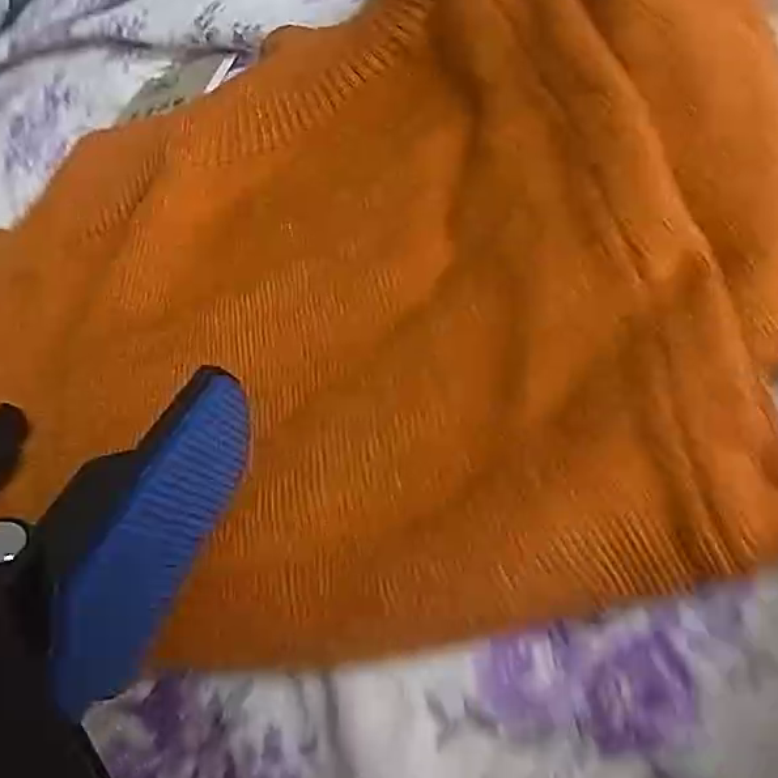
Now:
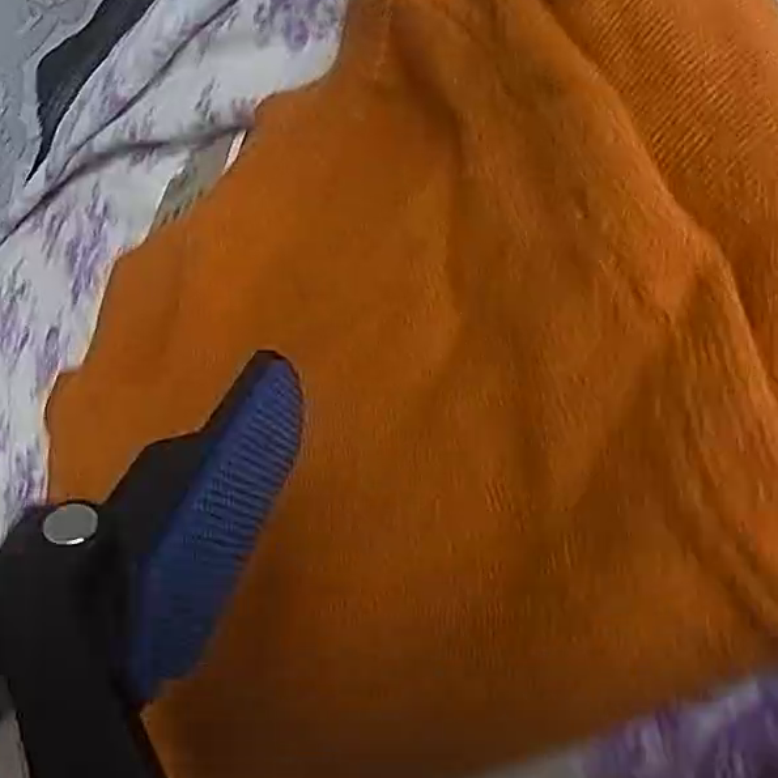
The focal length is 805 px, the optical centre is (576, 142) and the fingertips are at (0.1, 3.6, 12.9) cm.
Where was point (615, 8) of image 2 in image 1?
[654, 38]
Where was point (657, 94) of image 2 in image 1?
[678, 116]
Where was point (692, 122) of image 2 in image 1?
[705, 144]
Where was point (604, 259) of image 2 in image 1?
[612, 229]
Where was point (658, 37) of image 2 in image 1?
[688, 70]
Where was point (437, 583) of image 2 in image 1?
[387, 470]
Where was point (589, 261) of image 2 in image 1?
[598, 228]
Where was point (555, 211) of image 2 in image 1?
[570, 183]
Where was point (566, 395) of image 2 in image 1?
[553, 328]
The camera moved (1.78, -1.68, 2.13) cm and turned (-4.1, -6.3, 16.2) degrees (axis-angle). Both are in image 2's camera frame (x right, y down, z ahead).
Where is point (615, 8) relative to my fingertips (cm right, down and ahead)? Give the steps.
In image 1: (654, 38)
Lens distortion: small
With the camera's turn undone = (654, 38) rotated by (4.1, 6.3, -16.2) degrees = (704, -53)
Disparity in x = 704 − 615 = 89 px
Pixels from centre = 704 − 576 = 128 px
Depth = (focal length × move right − pixels from centre × move ahead) ÷ disparity = (805 × 1.78 − 128 × 2.13) ÷ 89 = (1432.9 − 272.64) ÷ 89 = 1160.26 ÷ 89 = 13.0 cm
Right of the camera = (x − centre x) × depth ÷ focal length = (615 − 576) × 13.0 ÷ 805 = 0.6 cm
Down from the camera = (y − centre y) × depth ÷ focal length = (8 − 142) × 13.0 ÷ 805 = -2.2 cm
Offset = (right, down, depth) − fingertips = (0.6, -2.2, 13.0) − (0.1, 3.6, 12.9) = (0.5, -5.8, 0.1) cm
Between the fingers? no
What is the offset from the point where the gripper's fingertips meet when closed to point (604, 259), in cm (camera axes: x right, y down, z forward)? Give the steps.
In image 1: (612, 229)
Lens distortion: small
With the camera's turn undone = (612, 229) rotated by (4.1, 6.3, -16.2) degrees = (715, 146)
Disparity in y = 146 − 259 = -113 px
Pixels from centre = 146 − 142 = 4 px
Depth = (focal length × move down − pixels from centre × move ahead) ÷ disparity = (805 × (-1.68) − 4 × 2.13) ÷ (-113) = (-1352.4 − 8.52) ÷ (-113) = -1360.92 ÷ (-113) = 12.0 cm
Right of the camera = (x − centre x) × depth ÷ focal length = (604 − 576) × 12.0 ÷ 805 = 0.4 cm
Down from the camera = (y − centre y) × depth ÷ focal length = (259 − 142) × 12.0 ÷ 805 = 1.7 cm
Offset = (right, down, depth) − fingertips = (0.4, 1.7, 12.0) − (0.1, 3.6, 12.9) = (0.3, -1.9, -0.9) cm
Between the fingers? no
